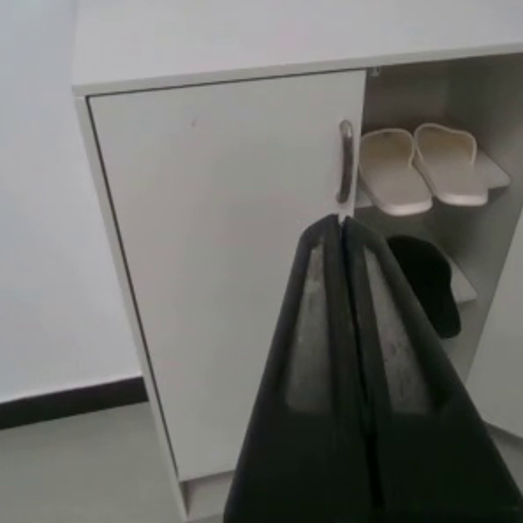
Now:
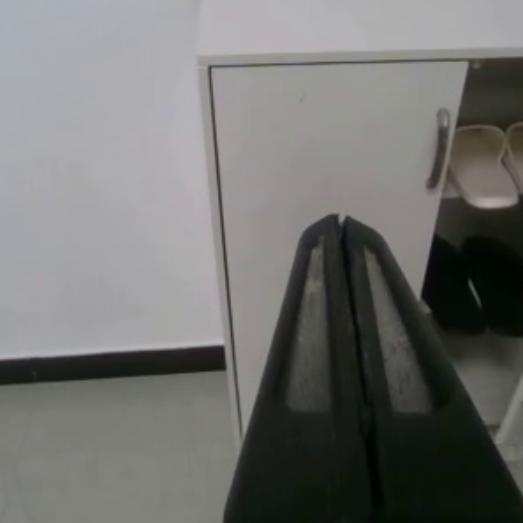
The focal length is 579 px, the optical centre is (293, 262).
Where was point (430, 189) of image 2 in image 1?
[341, 202]
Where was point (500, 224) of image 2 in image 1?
[417, 228]
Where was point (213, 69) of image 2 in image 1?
[92, 99]
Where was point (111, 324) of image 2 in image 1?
[26, 368]
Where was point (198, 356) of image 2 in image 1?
[120, 390]
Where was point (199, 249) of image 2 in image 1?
[113, 279]
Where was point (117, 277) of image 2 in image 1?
[25, 318]
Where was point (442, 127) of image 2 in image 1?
[347, 138]
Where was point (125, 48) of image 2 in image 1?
[3, 74]
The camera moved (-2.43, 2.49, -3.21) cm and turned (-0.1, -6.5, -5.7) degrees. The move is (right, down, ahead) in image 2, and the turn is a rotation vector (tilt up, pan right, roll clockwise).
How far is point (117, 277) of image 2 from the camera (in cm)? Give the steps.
Same point in image 1: (25, 318)
Lens distortion: small
With the camera's turn undone = (25, 318) rotated by (0.1, 6.5, 5.7) degrees = (97, 292)
Disparity in x = 97 - 117 = -20 px
Pixels from centre = 97 - 293 = -196 px
Depth = (focal length * move right - pixels from centre * move ahead) / disparity = (579 * (-2.43) - (-196) * (-3.21)) / (-20) = (-1406.97 - 629.16) / (-20) = -2036.13 / (-20) = 101.8 cm
